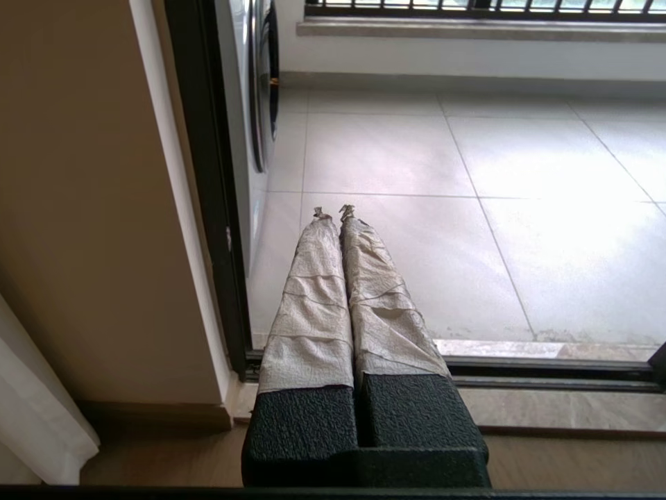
the spot at pixel 523,372 depth (m) = 1.0
the spot at pixel 445,228 distance to camera (m) = 1.5
the spot at pixel 383,71 or the spot at pixel 611,309 farther away = spot at pixel 383,71
the spot at pixel 523,372 ↔ the spot at pixel 383,71 distance (m) = 1.6
